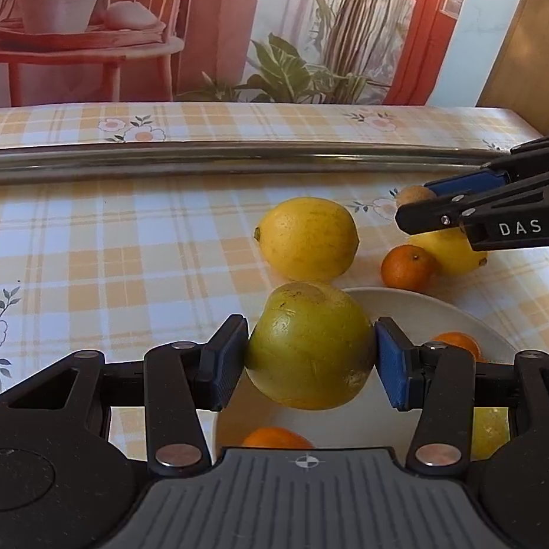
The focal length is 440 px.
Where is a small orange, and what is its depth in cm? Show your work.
Pixel: (409, 268)
Edge pixels: (381, 263), (436, 272)
Size in the image = sqrt((436 - 381)^2 + (272 - 263)^2) = 56 px
True size: about 3.8 cm
Distance = focal length * true size / size in the image = 440 * 3.8 / 56 = 29.9 cm
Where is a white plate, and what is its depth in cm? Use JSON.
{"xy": [367, 421], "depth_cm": 21.9}
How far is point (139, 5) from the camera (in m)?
0.604
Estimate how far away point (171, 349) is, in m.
0.100
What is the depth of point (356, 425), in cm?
21.7
